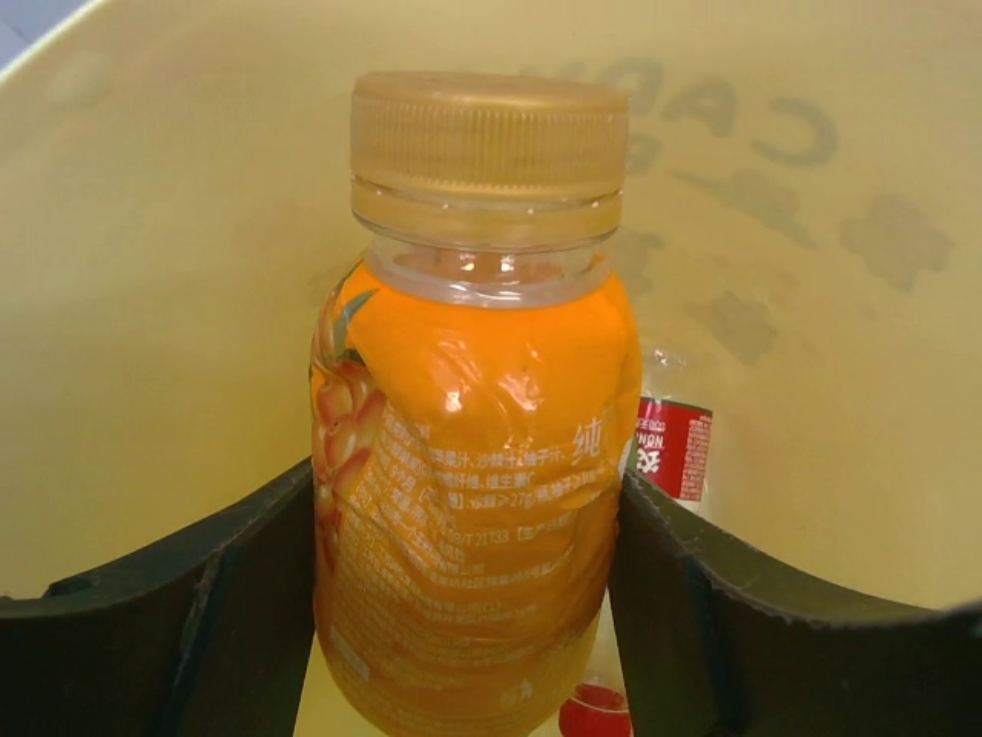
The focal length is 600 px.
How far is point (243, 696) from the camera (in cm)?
7.4
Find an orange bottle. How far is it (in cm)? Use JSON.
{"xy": [476, 364], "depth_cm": 8.3}
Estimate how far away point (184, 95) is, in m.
0.10
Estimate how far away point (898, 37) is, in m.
0.11
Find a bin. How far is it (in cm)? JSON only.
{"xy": [803, 221], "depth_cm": 16.3}
